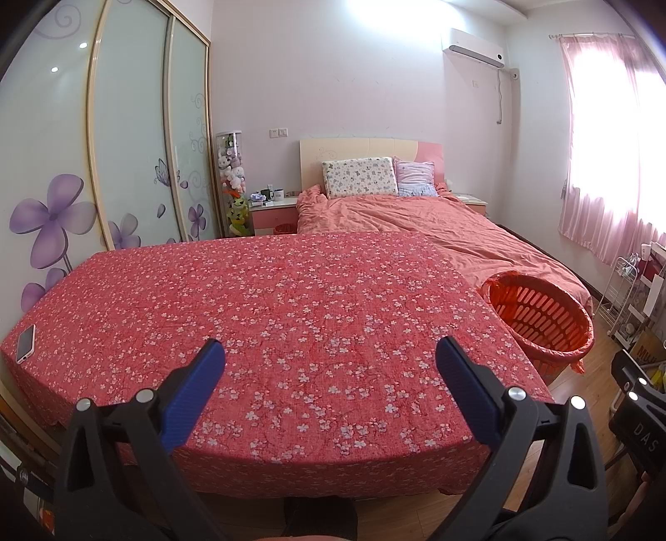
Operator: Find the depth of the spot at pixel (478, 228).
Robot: 1463 mm
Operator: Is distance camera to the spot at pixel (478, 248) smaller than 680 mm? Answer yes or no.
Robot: no
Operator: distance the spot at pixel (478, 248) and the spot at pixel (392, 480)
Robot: 1224 mm
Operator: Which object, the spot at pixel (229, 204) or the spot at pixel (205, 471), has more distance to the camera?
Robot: the spot at pixel (229, 204)
